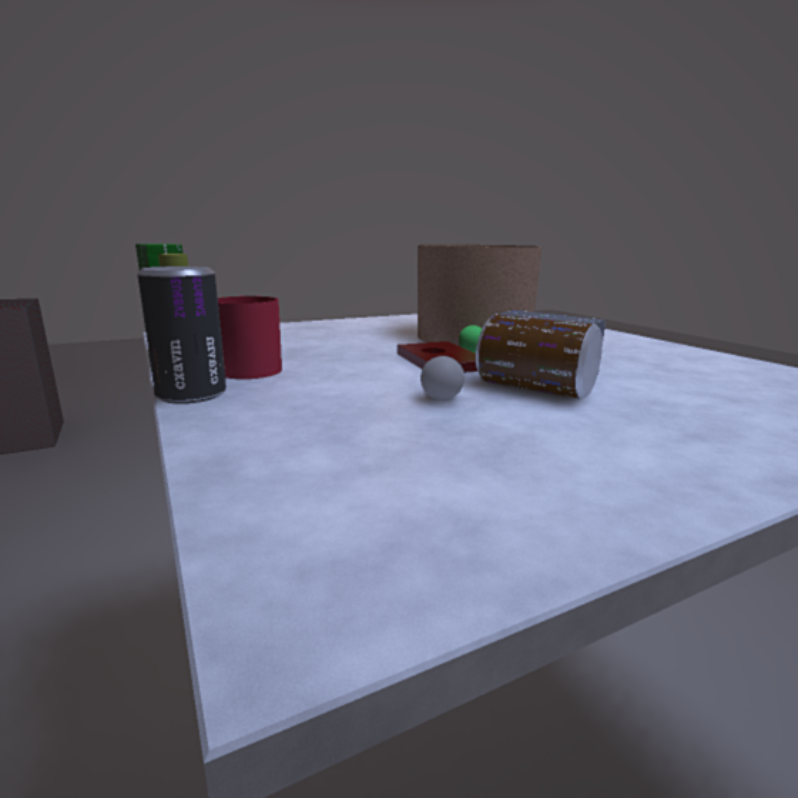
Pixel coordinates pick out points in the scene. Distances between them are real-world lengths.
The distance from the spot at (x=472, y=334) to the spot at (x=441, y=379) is 22.0 cm.
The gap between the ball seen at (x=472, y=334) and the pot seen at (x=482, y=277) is 0.8 cm.
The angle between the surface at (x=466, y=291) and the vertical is 1 deg.
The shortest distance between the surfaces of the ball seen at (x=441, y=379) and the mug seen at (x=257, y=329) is 18.0 cm.
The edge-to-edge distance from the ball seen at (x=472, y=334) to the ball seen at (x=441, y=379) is 17.5 cm.
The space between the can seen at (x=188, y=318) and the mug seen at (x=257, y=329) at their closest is 2.8 cm.
